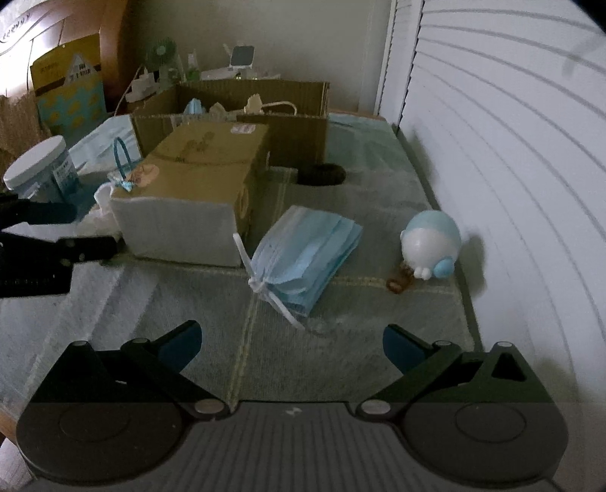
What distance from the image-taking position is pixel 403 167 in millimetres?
307

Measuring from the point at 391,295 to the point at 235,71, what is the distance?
2.912ft

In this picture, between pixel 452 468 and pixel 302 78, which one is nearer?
pixel 452 468

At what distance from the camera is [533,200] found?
12.8 centimetres

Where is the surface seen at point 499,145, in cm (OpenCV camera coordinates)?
(15.8, -8.7, 16.4)

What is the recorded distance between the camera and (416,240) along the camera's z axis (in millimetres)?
184

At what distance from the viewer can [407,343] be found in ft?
0.342

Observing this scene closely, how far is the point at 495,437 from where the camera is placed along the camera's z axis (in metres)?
0.038

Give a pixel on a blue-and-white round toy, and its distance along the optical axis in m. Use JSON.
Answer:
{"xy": [431, 242], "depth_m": 0.176}

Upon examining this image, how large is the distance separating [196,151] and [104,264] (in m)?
0.119

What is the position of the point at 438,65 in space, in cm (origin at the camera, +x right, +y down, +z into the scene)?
(18.3, -24.7, 26.5)

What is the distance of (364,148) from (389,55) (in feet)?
2.037

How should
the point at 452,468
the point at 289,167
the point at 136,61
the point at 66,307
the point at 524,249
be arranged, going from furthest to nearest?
1. the point at 136,61
2. the point at 289,167
3. the point at 66,307
4. the point at 524,249
5. the point at 452,468

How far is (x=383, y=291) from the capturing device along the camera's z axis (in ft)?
0.618

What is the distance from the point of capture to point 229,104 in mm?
358

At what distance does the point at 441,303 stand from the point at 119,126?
0.560m

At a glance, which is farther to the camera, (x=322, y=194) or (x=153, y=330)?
(x=322, y=194)

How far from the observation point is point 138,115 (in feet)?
0.865
